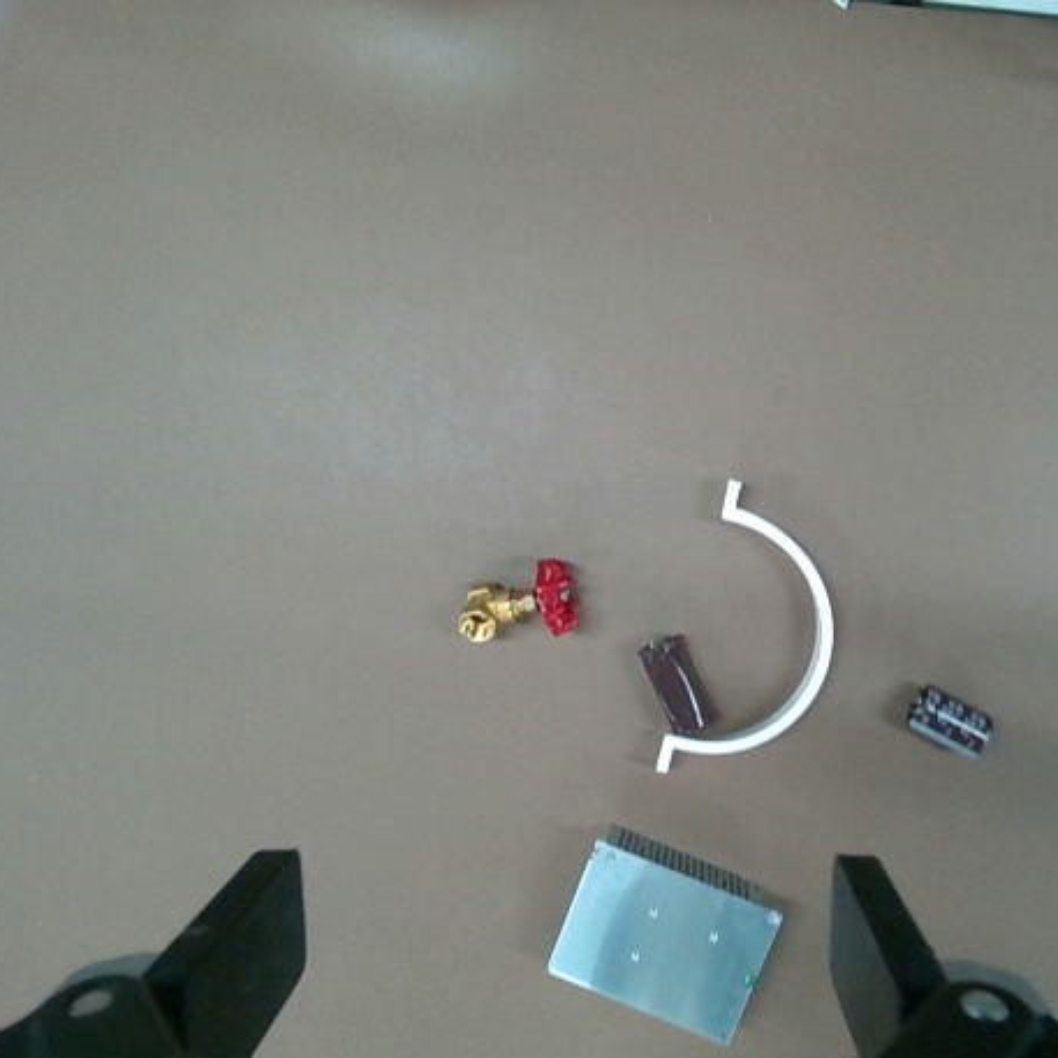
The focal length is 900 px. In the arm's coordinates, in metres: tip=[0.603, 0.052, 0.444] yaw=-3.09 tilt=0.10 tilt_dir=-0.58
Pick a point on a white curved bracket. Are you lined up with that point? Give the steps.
White curved bracket: pixel (704, 746)
Where the gripper would land: (663, 640)
Error right in the picture ≈ 0.026 m
Error up in the picture ≈ -0.069 m
Picture right, in the arm's axes = (cos(yaw), sin(yaw)) = (cos(-3.09), sin(-3.09)) = (-0.999, -0.052)
Picture up, in the arm's axes = (-sin(yaw), cos(yaw)) = (0.052, -0.999)
Move = error right × picture right + error up × picture up = 0.026 × (-0.999, -0.052) + (-0.069) × (0.052, -0.999) = (-0.030, 0.068) m
Target = tip + move = (0.603, 0.052) + (-0.030, 0.068) = (0.573, 0.120) m
Distance to move = √((-0.030)² + 0.068²) = 0.074 m
Lined up (within 0.02 m)? 0.074 ≥ 0.02, so no
